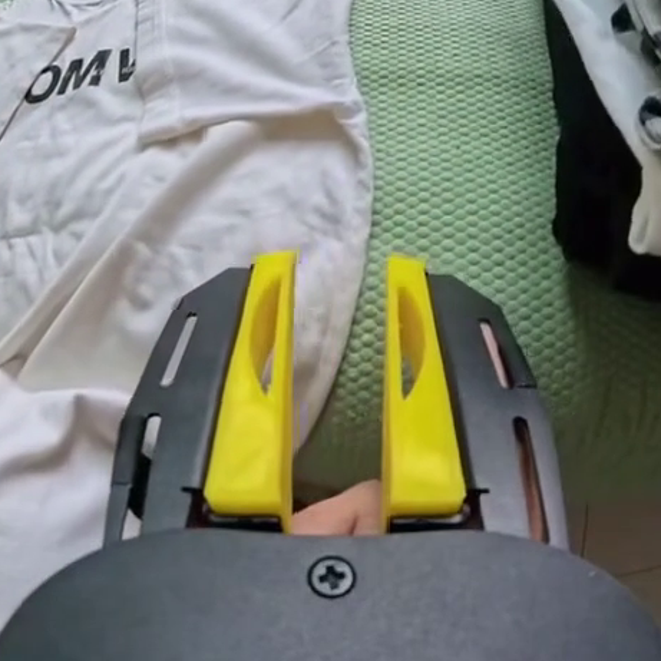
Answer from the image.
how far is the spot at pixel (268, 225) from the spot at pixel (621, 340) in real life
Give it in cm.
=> 20.0 centimetres
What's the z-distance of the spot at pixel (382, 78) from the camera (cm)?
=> 23.2 centimetres
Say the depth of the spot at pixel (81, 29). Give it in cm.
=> 27.0 centimetres
